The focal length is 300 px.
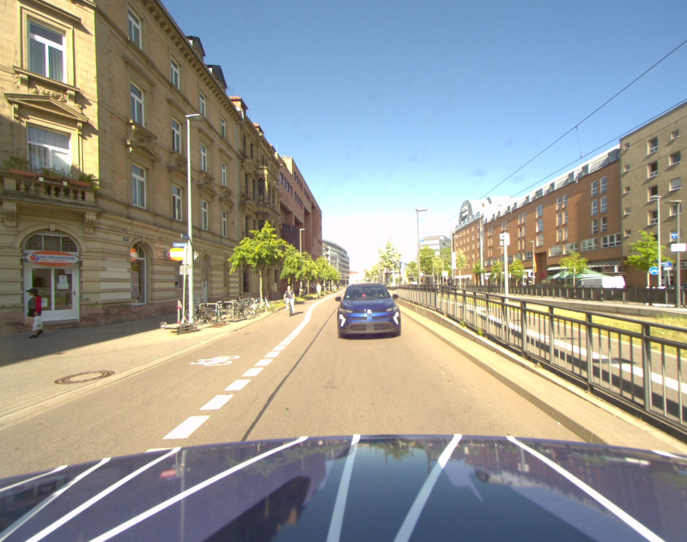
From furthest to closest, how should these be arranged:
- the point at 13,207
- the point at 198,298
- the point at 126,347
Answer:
the point at 198,298 → the point at 13,207 → the point at 126,347

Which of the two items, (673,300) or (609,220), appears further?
(609,220)

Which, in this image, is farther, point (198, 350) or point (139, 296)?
point (139, 296)

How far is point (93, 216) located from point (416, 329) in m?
12.7

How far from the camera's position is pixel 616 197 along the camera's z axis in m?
38.6

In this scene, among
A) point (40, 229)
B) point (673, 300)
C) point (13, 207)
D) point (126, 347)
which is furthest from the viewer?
point (673, 300)

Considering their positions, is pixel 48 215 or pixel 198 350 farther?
pixel 48 215

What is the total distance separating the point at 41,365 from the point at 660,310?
67.6 feet

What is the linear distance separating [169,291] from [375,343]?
520 inches

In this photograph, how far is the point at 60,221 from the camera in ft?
38.4

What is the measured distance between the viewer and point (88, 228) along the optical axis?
1214 cm

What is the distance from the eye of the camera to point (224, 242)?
23.2m

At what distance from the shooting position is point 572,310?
1558 cm

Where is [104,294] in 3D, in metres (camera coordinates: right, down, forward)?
(-9.60, 1.00, 12.55)

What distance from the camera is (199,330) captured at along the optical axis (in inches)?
470

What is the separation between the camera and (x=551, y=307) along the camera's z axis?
1724 centimetres

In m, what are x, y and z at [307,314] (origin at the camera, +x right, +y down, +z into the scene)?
(-2.07, 2.61, 17.74)

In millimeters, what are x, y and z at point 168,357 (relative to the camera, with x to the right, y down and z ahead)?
(-4334, 2182, 7572)

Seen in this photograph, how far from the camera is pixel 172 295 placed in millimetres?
16809

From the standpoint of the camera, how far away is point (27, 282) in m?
11.3

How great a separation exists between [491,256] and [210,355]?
3212 inches

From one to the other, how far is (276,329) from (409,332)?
17.5ft

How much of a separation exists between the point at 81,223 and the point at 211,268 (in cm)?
952
